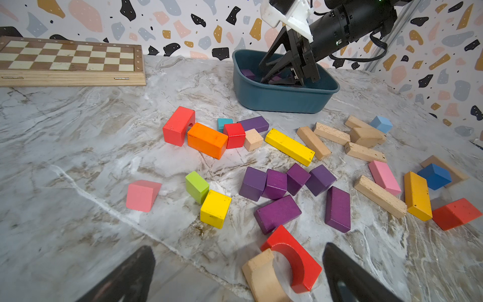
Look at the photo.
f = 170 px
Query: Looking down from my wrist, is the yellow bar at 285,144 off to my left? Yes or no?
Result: No.
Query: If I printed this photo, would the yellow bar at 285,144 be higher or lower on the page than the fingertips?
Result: Higher.
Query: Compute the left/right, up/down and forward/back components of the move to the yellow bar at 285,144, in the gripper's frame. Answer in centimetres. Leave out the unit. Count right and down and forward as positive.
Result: 8.7, 3.3, 22.6
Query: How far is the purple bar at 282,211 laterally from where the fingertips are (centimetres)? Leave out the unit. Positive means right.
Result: 5.8
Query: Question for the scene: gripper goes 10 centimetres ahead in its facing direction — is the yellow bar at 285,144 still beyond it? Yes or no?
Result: Yes.
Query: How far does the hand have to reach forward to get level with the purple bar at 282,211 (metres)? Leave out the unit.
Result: 0.108
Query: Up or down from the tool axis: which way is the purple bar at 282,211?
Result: down
